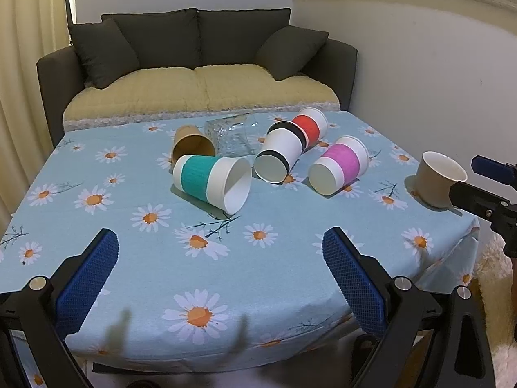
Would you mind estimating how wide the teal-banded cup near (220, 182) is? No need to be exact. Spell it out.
six centimetres
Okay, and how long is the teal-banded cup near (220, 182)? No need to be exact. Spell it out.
eleven centimetres
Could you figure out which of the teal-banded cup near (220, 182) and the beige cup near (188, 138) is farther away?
the beige cup
